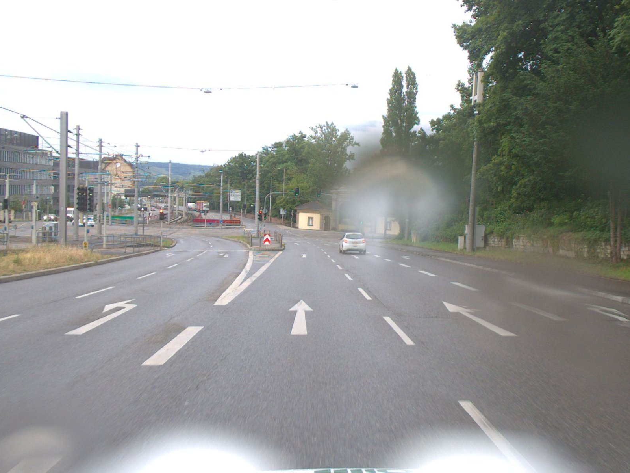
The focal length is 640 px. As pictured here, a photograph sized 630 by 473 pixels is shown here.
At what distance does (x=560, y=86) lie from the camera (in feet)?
73.2

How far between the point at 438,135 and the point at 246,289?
44086mm

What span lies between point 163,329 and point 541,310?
23.7 ft

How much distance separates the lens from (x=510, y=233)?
38.4 m

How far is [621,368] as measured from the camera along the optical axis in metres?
7.00

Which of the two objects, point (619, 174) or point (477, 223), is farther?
point (477, 223)

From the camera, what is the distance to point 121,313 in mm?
11407

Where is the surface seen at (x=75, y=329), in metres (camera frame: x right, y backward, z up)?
(-3.64, -9.77, -1.35)

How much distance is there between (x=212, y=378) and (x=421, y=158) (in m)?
53.5

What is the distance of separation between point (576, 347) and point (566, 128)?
14199 millimetres

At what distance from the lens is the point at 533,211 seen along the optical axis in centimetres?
3920

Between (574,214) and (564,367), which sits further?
(574,214)

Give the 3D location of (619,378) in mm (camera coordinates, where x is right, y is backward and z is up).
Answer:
(3141, -6491, -1397)

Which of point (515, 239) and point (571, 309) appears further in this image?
point (515, 239)

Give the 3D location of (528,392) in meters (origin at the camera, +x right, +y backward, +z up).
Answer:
(2.05, -6.06, -1.43)

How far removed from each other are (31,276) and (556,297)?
1539 centimetres

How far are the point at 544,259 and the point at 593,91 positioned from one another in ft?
27.7

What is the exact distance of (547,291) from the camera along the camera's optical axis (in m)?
15.7

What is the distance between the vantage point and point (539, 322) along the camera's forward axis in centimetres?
1050

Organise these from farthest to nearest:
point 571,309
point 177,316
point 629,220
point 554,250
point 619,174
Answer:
1. point 554,250
2. point 629,220
3. point 619,174
4. point 571,309
5. point 177,316

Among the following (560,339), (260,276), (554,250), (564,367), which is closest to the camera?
(564,367)

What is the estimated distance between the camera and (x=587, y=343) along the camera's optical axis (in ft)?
28.2

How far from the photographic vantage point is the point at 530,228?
1360 inches
